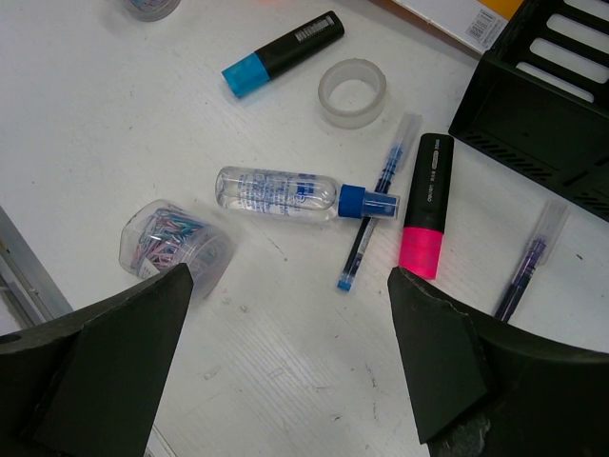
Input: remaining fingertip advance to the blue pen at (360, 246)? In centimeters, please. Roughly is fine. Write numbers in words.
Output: eight centimetres
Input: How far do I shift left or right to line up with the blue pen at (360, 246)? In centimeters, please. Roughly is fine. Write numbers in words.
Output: right five centimetres
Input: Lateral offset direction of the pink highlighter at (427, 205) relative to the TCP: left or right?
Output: right
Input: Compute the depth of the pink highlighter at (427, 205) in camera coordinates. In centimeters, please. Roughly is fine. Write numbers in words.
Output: twenty-six centimetres
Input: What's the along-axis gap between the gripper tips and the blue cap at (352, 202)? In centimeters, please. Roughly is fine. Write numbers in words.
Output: nine centimetres
